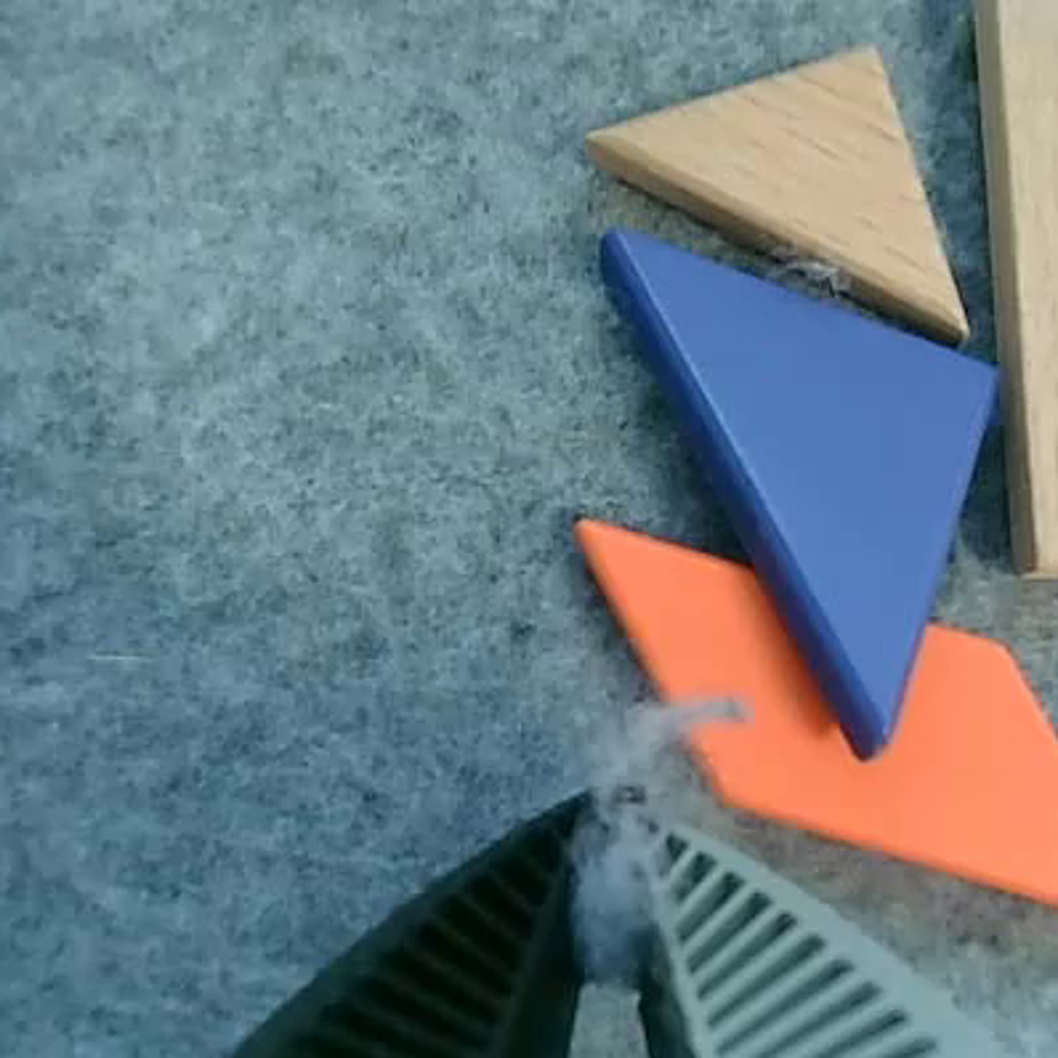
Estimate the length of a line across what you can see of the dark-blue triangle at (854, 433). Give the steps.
Actual size ≈ 3.3 cm
Endpoints: (724, 501), (986, 365)
Apparent size = √((986 - 724)² + (501 - 365)²) = 295 px
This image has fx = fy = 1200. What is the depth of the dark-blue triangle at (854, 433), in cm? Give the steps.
Depth = focal length × actual size / apparent size = 1200 × 3.3 / 295 = 13.4 cm
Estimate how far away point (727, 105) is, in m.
0.133
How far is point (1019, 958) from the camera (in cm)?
13.2
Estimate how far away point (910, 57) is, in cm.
14.3
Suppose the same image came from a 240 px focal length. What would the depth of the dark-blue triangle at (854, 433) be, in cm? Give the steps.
Depth = focal length × actual size / apparent size = 240 × 3.3 / 295 = 2.7 cm
